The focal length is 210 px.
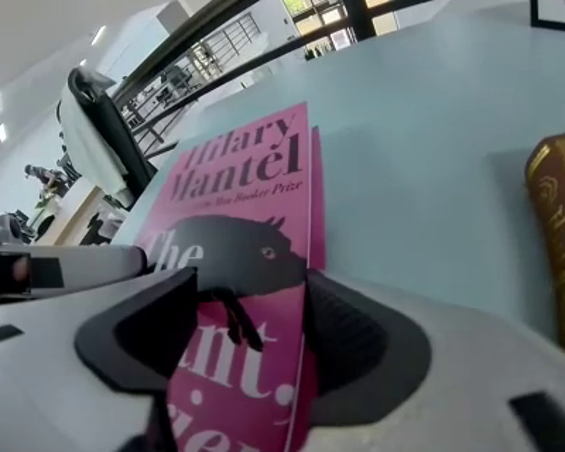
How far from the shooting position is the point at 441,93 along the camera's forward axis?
21.1cm

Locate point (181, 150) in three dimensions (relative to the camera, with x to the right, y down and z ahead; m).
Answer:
(-0.264, -0.190, 0.489)

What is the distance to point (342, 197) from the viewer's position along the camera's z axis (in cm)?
21.5

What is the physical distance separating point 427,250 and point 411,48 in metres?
0.378

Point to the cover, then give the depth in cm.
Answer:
(233, 184), 14.2 cm

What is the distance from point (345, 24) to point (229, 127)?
44.4 centimetres

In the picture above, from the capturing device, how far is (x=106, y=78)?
1.779 feet

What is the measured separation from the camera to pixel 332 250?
0.633ft

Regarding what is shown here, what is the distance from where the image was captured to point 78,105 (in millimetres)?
442

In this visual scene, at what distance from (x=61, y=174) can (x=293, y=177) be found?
17.014 feet

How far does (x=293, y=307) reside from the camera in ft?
0.366

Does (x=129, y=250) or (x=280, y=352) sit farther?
(x=129, y=250)

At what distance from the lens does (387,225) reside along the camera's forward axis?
18.1 cm

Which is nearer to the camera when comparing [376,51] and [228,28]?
[376,51]

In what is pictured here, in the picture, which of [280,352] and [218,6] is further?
[218,6]

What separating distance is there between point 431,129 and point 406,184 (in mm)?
81

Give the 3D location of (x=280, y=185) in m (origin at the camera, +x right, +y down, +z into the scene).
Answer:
(-0.001, -0.024, 0.129)

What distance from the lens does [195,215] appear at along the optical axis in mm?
144
